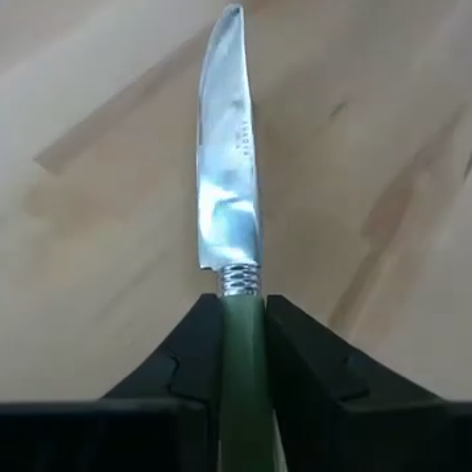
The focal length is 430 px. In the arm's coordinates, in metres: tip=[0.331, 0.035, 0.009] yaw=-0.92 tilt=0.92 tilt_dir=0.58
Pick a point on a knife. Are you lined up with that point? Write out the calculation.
Knife: at (227, 248)
Going straight down, the gripper lands at: (243, 313)
Gap right in the picture ≈ -0.004 m
Gap up in the picture ≈ 0.017 m
Picture right, in the arm's axes = (cos(yaw), sin(yaw)) = (cos(-0.92), sin(-0.92)) = (0.606, -0.796)
Picture up, in the arm's axes = (-sin(yaw), cos(yaw)) = (0.796, 0.606)
Move = gap right · picture right + gap up · picture up = -0.004 · (0.606, -0.796) + 0.017 · (0.796, 0.606) = (0.011, 0.013) m
Goal = tip + move = (0.331, 0.035) + (0.011, 0.013) = (0.342, 0.048) m
Length of the move = √(0.011² + 0.013²) = 0.017 m
Lined up (within 0.02 m)? 0.017 < 0.02, so yes
